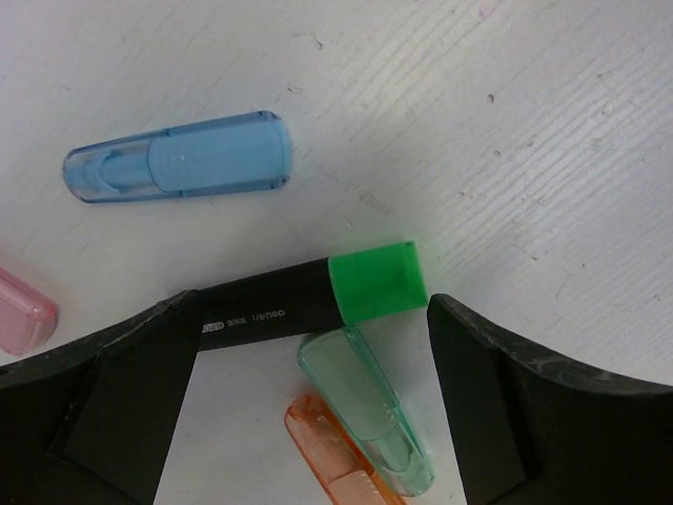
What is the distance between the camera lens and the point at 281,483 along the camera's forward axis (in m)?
0.19

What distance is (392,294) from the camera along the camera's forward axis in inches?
5.77

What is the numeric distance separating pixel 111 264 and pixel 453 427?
0.14 meters

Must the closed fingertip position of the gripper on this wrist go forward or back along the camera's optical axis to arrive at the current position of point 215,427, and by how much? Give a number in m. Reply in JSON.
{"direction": "forward", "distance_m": 0.035}

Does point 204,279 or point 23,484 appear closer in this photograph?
point 23,484

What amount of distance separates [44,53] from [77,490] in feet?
0.49

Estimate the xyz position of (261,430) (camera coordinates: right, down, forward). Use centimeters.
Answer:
(-3.0, 7.8, 18.3)

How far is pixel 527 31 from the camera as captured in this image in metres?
0.14

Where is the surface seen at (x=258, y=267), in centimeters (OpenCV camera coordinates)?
(-2.8, 0.4, 16.4)

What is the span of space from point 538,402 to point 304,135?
114 mm

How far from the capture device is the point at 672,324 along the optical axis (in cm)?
15.8

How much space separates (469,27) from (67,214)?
0.543 feet

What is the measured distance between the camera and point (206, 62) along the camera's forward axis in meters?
0.15

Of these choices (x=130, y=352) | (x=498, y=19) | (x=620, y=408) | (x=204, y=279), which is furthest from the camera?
(x=204, y=279)

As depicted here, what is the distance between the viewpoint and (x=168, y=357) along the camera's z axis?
121mm

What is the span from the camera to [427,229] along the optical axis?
15.5 centimetres

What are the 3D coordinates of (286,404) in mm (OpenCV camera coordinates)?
(-18, 64, 179)

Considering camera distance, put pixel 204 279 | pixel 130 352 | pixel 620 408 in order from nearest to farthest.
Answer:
pixel 620 408 → pixel 130 352 → pixel 204 279

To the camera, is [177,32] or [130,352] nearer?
[130,352]

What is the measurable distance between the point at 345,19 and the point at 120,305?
5.58 inches

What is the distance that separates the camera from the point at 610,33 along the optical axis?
0.14 metres

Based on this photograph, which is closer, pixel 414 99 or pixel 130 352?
pixel 130 352

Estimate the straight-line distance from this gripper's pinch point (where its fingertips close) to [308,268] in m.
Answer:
0.01

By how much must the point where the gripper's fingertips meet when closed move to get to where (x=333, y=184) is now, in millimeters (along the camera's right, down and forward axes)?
(7, -43, 4)

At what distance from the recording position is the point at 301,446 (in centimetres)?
17.2

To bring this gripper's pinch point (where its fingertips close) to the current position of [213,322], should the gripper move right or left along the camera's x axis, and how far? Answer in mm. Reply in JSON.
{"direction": "left", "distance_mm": 38}

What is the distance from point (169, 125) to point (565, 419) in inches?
5.92
